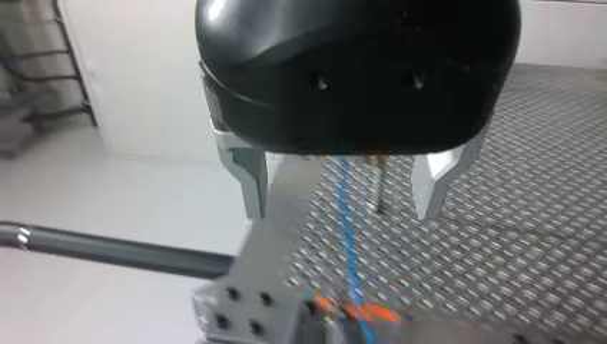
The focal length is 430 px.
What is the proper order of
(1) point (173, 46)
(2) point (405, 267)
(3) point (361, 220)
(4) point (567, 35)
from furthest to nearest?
(1) point (173, 46), (4) point (567, 35), (3) point (361, 220), (2) point (405, 267)

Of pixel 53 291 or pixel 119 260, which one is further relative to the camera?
pixel 53 291

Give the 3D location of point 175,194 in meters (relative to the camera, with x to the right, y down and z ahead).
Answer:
(-0.527, 0.051, 1.744)

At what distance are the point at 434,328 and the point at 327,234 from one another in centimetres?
14.6

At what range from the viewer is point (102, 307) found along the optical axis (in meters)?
1.320

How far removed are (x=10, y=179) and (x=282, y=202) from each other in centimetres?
179.2

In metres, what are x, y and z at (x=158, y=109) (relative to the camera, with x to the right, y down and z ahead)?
(-0.594, -0.287, 1.741)

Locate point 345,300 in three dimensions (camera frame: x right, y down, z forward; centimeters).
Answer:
(3.5, 10.6, 39.1)

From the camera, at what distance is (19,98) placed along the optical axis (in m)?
1.946

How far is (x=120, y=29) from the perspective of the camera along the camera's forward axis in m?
1.562

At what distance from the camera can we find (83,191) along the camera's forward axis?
176.6 centimetres

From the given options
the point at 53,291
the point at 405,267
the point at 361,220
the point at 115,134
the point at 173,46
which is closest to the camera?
the point at 405,267

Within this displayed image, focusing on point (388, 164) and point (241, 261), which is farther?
point (388, 164)

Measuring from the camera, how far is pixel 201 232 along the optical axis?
156.1 cm

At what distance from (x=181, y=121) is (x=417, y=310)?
1540 millimetres

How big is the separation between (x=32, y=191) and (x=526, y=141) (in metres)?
1.829

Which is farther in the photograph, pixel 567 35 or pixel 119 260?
pixel 567 35

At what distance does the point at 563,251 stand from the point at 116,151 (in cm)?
184.8

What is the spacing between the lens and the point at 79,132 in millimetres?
2145

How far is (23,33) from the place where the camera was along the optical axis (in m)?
1.856

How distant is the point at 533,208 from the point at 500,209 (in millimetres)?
38

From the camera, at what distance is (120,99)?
1745 millimetres

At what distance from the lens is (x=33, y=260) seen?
1.472 m
